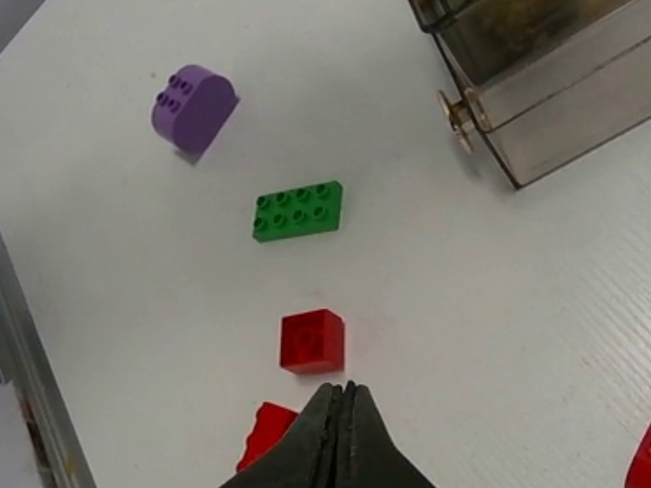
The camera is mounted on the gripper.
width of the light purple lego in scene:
5cm
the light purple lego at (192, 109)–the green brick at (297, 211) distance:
13cm
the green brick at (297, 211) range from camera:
45cm
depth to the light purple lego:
51cm
